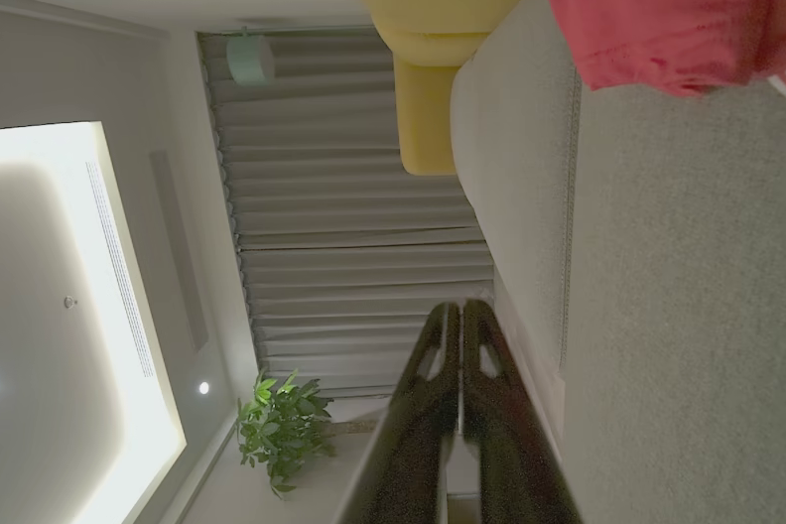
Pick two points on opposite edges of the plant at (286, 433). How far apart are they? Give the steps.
Physical size ~ 58.7 cm
Opposite edges: (237, 438), (323, 430)
Size in pixels = sqrt((323 - 237)**2 + (438 - 430)**2) = 86 px
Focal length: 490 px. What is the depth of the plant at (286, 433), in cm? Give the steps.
Depth = focal length * physical size / size in pixels = 490 * 58.7 / 86 = 334.5 cm
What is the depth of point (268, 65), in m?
3.058
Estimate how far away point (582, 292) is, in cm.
36.4
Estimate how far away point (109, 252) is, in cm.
277.4
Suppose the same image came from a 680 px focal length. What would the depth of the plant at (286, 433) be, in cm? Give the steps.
Depth = focal length * physical size / size in pixels = 680 * 58.7 / 86 = 464.1 cm
